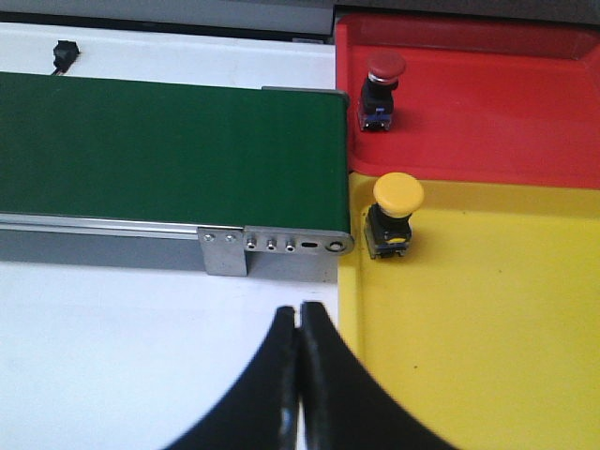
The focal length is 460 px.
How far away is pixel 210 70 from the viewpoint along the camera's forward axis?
21.02 inches

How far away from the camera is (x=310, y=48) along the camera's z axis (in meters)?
0.566

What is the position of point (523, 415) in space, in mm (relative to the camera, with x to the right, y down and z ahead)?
(158, 141, 325)

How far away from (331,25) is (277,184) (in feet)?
0.978

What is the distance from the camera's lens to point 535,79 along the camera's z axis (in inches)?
21.16

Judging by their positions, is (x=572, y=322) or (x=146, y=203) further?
(x=572, y=322)

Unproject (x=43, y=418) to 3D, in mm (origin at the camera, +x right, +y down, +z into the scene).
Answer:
(-172, 139, 316)

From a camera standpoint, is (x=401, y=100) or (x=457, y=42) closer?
(x=401, y=100)

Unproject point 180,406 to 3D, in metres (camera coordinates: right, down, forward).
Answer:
(-0.081, 0.134, 0.324)

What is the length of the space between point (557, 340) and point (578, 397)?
0.041m

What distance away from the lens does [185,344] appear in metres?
0.349

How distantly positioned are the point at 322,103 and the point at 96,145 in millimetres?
190

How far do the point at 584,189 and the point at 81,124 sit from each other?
429 millimetres

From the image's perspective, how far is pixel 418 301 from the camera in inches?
14.64

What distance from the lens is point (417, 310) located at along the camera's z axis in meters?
0.367

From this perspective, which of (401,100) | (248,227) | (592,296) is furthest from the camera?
(401,100)

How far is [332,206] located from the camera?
0.342m

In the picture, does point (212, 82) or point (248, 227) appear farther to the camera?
point (212, 82)

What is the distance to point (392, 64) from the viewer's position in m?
0.428

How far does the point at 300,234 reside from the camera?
327mm

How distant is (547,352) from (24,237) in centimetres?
43.2

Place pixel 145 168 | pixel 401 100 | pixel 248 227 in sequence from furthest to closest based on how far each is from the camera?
pixel 401 100 > pixel 145 168 > pixel 248 227

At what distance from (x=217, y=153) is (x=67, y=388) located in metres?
0.201
